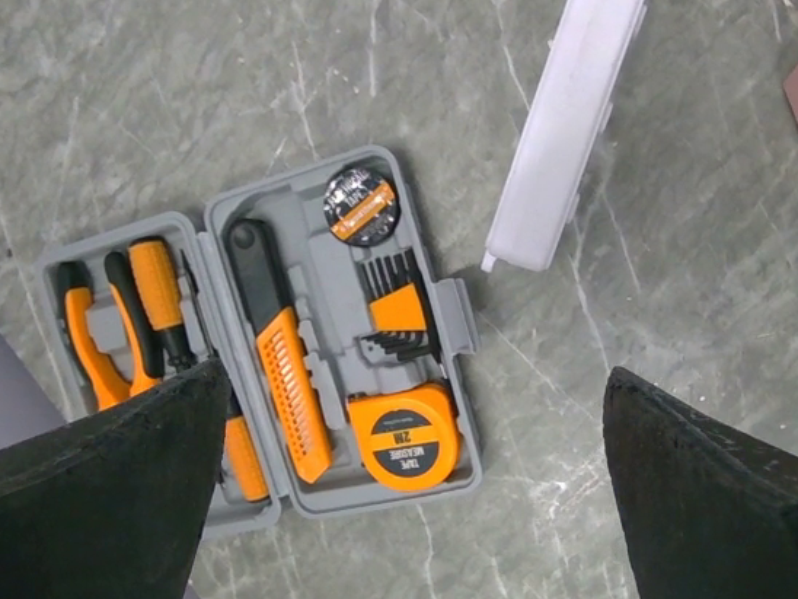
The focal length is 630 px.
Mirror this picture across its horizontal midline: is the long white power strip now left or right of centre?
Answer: right
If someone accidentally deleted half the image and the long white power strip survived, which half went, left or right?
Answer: left
